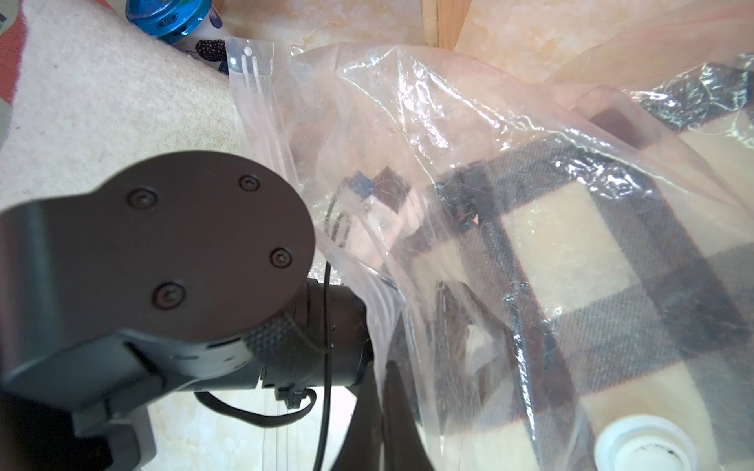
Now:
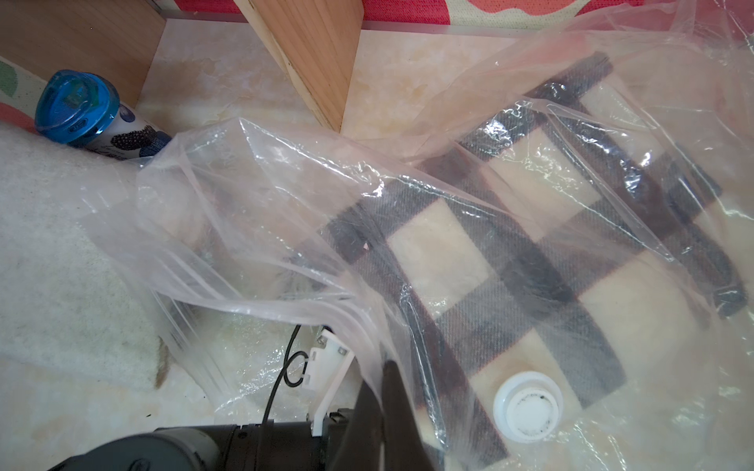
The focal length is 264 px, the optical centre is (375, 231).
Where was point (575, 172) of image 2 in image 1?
out of view
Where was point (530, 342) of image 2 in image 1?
[673, 378]
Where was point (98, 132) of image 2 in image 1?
[184, 33]
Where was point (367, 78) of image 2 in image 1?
[486, 19]
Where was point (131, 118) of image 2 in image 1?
[218, 24]
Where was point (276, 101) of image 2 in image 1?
[371, 32]
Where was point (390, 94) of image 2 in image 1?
[512, 43]
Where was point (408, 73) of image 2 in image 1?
[541, 20]
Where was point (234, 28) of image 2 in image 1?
out of view
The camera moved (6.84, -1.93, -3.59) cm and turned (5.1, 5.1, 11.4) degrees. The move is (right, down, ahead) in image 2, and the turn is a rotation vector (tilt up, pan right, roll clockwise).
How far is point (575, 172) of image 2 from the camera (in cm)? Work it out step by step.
Match in image 1: out of view, so can't triangulate
Estimated depth ≈ 26.0 cm
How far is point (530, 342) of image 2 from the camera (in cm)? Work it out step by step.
Match in image 1: (673, 378)
Lens distortion: small, but non-square pixels can throw off triangulation
Estimated depth ≈ 21.9 cm
